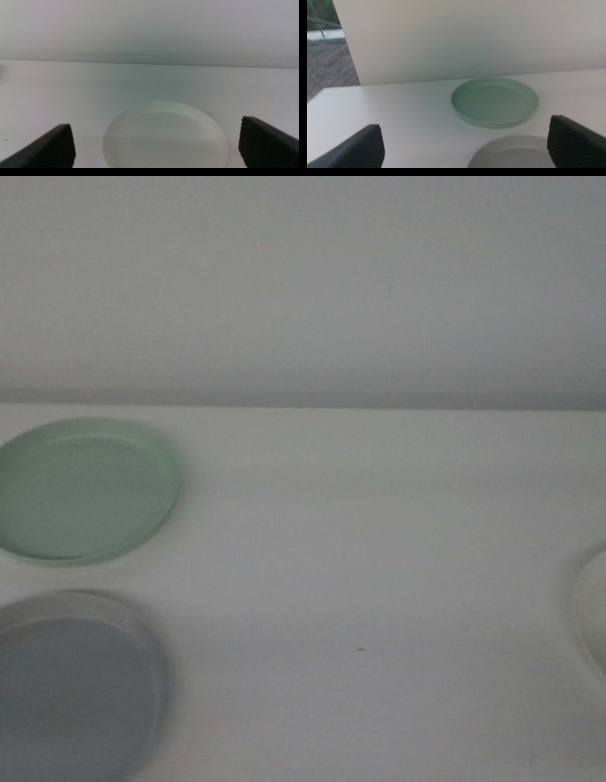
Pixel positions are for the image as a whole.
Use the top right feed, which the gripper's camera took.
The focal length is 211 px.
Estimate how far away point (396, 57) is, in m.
0.601
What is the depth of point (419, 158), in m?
0.347
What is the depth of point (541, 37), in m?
0.594
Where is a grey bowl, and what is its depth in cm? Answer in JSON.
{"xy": [512, 154], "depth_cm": 34.3}
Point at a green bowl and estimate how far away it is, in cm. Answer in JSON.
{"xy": [495, 101], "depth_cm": 48.6}
